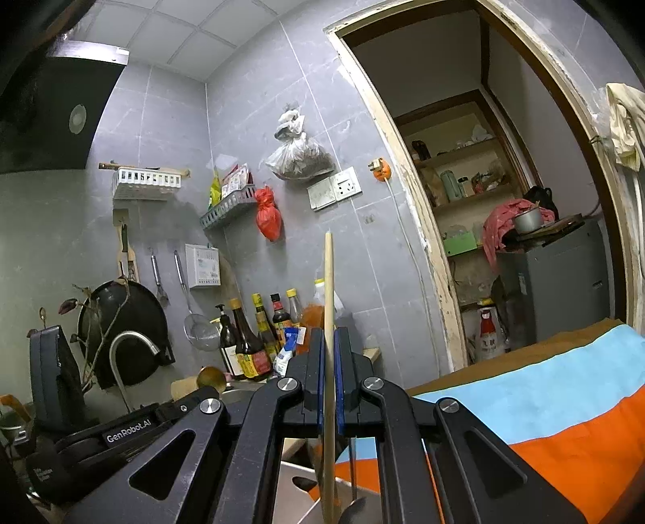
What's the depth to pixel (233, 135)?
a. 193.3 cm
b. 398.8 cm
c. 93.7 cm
c
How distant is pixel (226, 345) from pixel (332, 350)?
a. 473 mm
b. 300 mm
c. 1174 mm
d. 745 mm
d
